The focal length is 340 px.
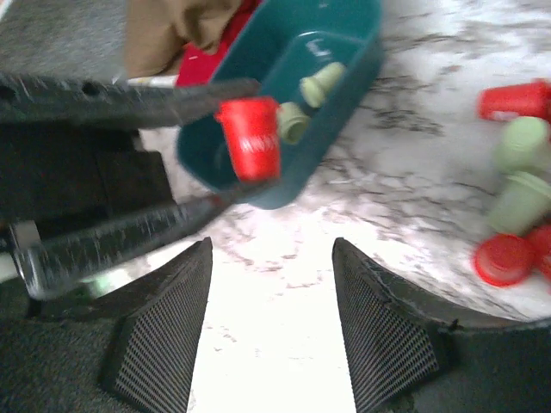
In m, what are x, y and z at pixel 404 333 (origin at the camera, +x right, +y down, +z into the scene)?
(0.025, 0.024, 0.065)

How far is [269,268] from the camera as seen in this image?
0.350 meters

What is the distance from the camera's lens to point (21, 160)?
14.3 cm

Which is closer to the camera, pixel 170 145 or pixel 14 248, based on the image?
pixel 14 248

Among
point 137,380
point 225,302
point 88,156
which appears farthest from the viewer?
point 225,302

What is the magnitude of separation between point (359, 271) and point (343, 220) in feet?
0.741

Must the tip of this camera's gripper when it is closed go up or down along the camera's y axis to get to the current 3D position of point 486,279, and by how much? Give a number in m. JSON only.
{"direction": "down", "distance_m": 0.033}

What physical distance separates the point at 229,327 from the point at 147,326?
294 millimetres

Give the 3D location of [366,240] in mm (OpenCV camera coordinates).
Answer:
(81, 29, 309)

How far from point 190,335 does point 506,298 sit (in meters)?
0.236

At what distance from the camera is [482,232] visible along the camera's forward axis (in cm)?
26.4

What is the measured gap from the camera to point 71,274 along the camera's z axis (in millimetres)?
139

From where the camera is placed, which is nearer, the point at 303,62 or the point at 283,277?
the point at 283,277

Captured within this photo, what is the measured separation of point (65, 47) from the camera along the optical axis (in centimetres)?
58.4

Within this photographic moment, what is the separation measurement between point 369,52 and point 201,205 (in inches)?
9.06

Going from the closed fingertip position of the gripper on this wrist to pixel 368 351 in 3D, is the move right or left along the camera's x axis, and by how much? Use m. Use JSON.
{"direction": "right", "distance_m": 0.030}

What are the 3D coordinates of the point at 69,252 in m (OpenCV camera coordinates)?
(-0.087, 0.018, 0.140)

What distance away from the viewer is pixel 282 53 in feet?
1.393

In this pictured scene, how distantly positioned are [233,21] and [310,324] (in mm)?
387

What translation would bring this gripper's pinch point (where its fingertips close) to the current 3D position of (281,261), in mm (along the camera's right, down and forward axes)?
(9, 37, 197)

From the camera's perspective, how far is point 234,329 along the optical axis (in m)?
0.349

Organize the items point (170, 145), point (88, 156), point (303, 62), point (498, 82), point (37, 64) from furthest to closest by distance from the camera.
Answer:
point (37, 64) → point (170, 145) → point (303, 62) → point (498, 82) → point (88, 156)

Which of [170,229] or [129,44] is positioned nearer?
[170,229]

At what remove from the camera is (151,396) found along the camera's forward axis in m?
0.079

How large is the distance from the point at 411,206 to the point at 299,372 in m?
0.179

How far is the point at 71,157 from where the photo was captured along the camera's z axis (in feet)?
0.533

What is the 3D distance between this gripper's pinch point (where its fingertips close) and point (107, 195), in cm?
9.1
